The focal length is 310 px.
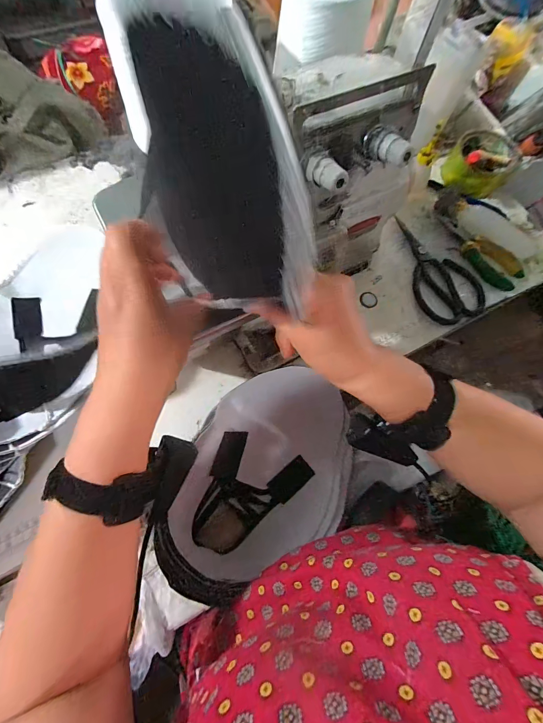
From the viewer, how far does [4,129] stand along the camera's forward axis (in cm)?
43.2

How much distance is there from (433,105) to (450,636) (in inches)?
24.08

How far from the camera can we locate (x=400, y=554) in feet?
0.763

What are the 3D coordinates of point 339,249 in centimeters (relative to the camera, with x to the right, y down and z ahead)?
(7.9, -13.1, 37.3)

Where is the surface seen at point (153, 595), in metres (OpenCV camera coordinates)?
(-0.137, 0.271, 0.355)

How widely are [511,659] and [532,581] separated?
0.064 meters

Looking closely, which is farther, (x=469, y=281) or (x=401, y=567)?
(x=469, y=281)

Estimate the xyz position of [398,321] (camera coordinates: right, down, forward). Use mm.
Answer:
(176, -56, 448)

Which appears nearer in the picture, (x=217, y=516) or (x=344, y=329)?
(x=344, y=329)

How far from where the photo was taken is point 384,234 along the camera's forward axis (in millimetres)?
484

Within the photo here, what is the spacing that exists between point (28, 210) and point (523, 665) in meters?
0.690

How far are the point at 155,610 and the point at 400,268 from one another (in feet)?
1.784

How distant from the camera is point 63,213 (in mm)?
468

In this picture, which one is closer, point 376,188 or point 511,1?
point 376,188

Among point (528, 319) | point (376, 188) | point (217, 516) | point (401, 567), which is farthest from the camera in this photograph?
point (528, 319)

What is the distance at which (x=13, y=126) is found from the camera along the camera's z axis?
1.430 feet

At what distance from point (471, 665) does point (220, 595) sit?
21.1 cm

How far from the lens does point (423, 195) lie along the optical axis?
50.2cm

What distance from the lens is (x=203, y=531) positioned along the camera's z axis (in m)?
0.370

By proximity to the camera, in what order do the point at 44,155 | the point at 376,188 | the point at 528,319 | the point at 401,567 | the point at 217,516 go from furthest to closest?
the point at 528,319
the point at 44,155
the point at 217,516
the point at 376,188
the point at 401,567

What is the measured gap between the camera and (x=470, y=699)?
153 mm

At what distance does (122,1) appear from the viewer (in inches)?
13.90

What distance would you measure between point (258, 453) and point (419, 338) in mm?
269
